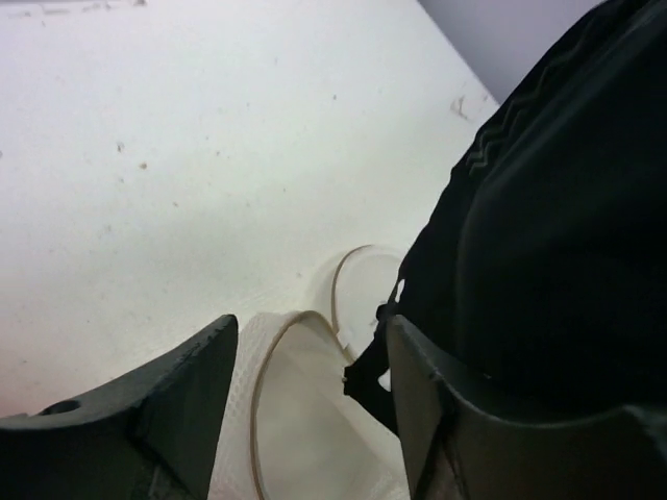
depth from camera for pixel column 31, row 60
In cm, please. 36.9 cm
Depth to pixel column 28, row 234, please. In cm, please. 31.1 cm
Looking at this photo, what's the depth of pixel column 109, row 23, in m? 0.420 m
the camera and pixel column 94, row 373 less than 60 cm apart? Yes
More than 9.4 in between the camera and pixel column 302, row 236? Yes
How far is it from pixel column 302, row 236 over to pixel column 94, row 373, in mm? 209 mm
